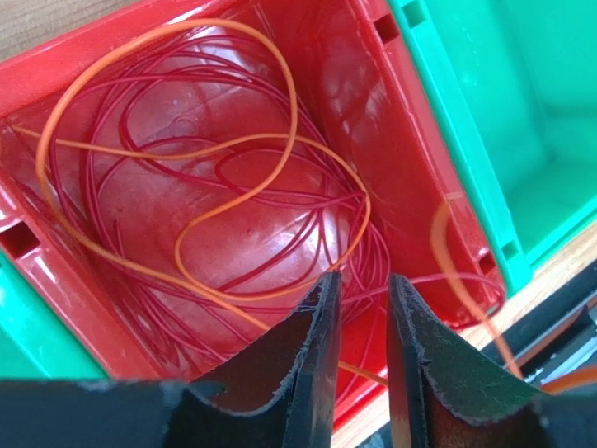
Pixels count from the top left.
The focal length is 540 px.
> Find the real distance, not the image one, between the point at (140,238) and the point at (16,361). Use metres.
0.06 meters.
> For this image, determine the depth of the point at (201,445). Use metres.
0.04 meters.
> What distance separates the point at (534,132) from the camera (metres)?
0.28 meters.
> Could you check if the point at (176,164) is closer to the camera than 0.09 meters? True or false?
False.
